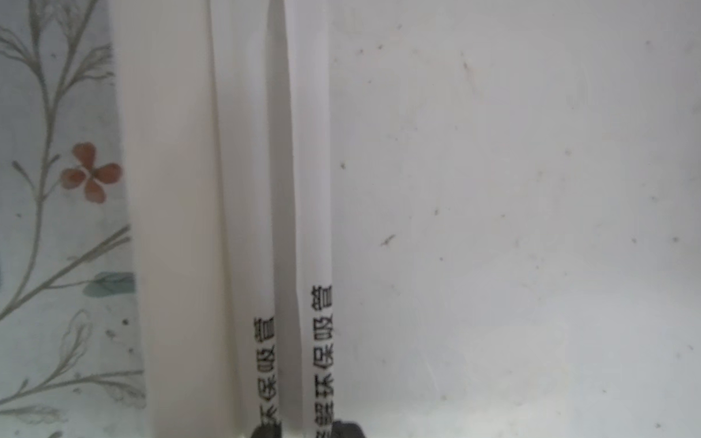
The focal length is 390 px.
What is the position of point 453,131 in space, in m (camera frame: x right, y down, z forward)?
(0.025, -0.020, 0.099)

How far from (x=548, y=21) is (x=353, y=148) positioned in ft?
0.18

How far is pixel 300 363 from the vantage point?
9.6 cm

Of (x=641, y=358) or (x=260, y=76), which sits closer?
(x=260, y=76)

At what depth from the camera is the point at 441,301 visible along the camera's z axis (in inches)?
4.11

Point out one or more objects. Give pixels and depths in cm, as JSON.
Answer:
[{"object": "storage box", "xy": [569, 242], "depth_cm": 10.7}]

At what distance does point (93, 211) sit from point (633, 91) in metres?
0.14

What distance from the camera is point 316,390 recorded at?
0.10m

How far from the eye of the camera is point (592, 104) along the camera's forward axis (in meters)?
0.10

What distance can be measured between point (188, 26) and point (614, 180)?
0.11 m

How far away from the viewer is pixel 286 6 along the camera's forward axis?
87 millimetres

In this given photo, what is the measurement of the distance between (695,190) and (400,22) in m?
0.09

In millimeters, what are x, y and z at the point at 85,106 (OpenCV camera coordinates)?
(-68, -27, 94)

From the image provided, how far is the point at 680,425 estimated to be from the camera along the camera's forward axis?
119 mm

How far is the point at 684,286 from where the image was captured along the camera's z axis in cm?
11.3

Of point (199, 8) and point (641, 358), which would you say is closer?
point (199, 8)

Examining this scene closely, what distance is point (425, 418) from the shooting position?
0.354ft

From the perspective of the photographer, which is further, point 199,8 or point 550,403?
point 550,403
